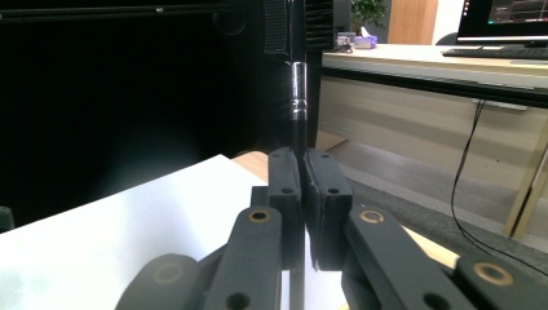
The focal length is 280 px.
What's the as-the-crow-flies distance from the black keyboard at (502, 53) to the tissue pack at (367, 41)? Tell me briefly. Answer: About 28.3 in, straight-line.
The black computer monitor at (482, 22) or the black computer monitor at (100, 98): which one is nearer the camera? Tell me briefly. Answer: The black computer monitor at (100, 98).
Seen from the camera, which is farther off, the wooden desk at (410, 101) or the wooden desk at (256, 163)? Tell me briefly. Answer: The wooden desk at (410, 101) is the more distant one.
